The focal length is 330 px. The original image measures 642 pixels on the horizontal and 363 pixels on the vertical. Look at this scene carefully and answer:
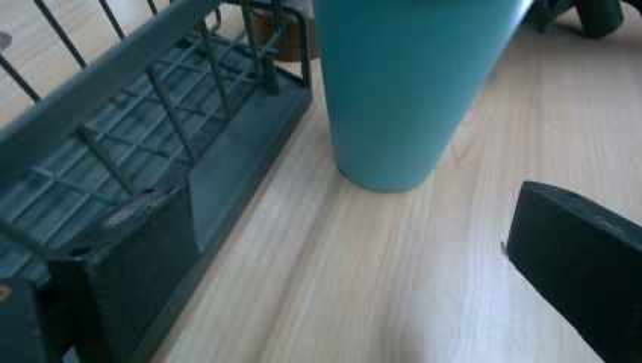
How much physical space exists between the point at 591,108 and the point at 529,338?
0.544 ft

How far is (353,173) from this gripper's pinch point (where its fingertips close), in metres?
0.06

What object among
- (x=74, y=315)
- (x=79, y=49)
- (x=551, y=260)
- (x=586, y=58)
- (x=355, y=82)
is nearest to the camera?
(x=74, y=315)

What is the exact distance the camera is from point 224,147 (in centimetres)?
17.5

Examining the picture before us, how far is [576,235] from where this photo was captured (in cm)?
7.0

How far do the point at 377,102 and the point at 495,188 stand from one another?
10.0cm

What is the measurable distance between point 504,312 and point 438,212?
2.13 inches

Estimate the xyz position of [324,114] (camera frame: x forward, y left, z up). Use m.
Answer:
(0.218, -0.002, 0.045)

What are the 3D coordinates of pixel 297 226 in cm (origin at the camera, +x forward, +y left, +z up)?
(17.0, 1.2, -2.3)

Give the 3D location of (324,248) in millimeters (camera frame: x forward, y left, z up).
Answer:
(162, -2, -33)

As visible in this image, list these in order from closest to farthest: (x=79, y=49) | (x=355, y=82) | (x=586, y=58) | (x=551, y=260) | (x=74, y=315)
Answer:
(x=74, y=315)
(x=551, y=260)
(x=355, y=82)
(x=586, y=58)
(x=79, y=49)

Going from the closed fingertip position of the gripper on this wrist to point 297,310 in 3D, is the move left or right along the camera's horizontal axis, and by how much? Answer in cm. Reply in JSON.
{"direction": "left", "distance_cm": 2.0}

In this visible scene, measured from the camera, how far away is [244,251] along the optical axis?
0.532ft

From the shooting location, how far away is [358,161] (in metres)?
0.16

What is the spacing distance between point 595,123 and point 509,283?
13.4cm

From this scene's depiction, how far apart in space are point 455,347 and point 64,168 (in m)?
0.20

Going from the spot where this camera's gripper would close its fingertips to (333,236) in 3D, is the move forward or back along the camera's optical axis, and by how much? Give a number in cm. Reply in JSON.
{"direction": "forward", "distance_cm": 5.2}

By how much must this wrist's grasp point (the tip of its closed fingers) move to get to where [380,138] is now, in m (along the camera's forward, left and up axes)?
(0.027, -0.016, 0.026)

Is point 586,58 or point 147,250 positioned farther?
point 586,58

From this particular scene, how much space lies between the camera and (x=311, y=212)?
0.17 metres

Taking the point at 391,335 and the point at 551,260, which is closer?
the point at 551,260

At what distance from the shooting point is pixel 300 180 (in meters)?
0.19

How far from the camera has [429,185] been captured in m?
0.18

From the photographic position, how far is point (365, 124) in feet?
0.45

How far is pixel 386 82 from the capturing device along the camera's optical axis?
0.11 metres

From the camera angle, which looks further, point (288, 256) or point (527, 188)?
point (288, 256)

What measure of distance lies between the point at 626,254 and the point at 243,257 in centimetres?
13.9
